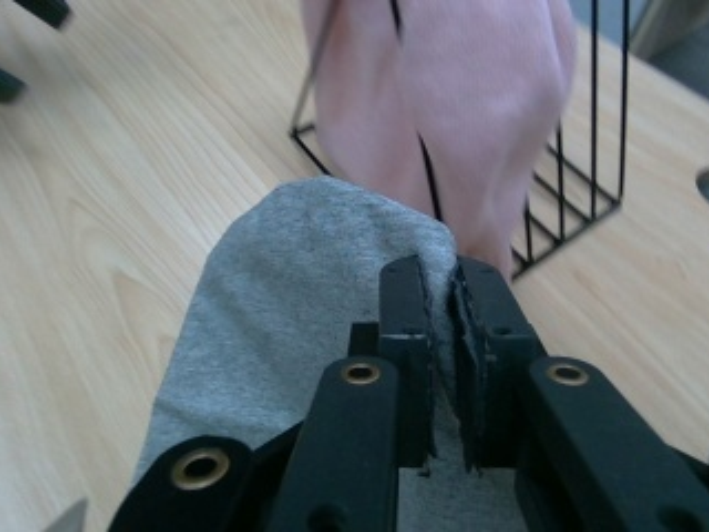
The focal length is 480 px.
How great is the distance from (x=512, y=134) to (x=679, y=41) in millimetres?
1734

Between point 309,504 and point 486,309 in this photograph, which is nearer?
point 309,504

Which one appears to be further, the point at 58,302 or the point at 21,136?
the point at 21,136

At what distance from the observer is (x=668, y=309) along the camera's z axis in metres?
0.286

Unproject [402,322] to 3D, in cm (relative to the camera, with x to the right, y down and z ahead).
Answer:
(0.8, 0.9, 8.1)

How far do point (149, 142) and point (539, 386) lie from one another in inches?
14.34

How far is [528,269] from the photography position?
30.2cm

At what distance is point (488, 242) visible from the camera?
0.734 feet

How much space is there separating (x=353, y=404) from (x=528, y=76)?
0.555ft

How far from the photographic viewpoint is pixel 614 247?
0.312 meters

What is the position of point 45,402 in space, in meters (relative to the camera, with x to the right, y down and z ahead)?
(-0.157, 0.070, 0.259)

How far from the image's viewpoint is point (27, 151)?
14.17 inches

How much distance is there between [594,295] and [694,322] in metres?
0.063

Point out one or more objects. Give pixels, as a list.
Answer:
- grey cloth (293, 320)

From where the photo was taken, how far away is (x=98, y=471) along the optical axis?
0.788ft

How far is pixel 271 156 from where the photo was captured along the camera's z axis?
0.357 meters

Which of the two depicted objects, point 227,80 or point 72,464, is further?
point 227,80

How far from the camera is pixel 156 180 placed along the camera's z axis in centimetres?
34.4
